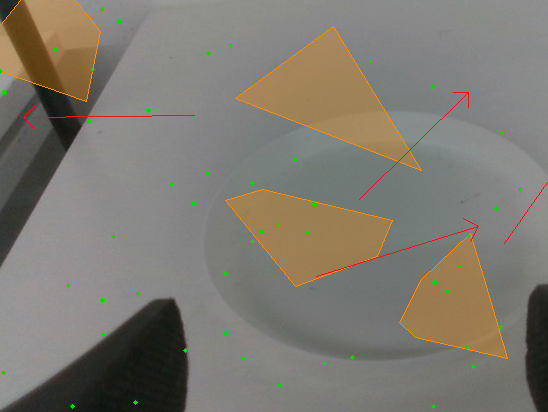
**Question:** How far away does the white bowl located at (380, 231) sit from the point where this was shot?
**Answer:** 30.7 cm

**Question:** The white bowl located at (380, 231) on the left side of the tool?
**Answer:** no

